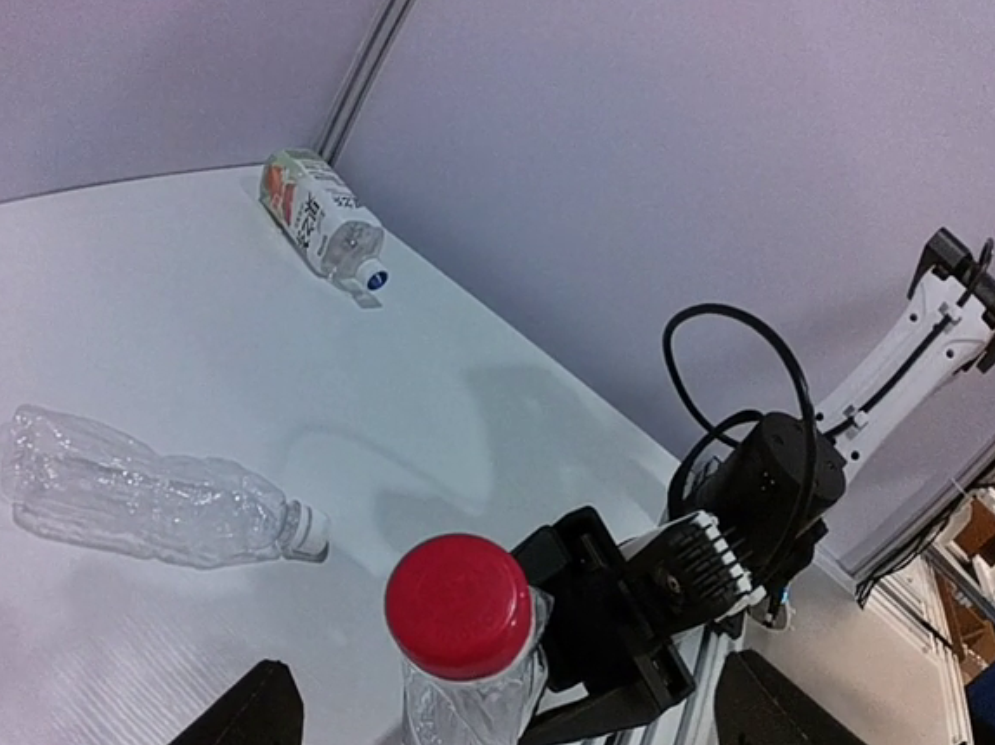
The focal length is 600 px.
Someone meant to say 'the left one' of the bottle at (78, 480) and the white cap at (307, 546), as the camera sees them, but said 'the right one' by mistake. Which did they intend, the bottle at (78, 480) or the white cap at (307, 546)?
the bottle
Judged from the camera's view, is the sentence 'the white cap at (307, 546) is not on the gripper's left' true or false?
false
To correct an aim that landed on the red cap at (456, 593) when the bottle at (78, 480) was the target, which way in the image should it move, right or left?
left
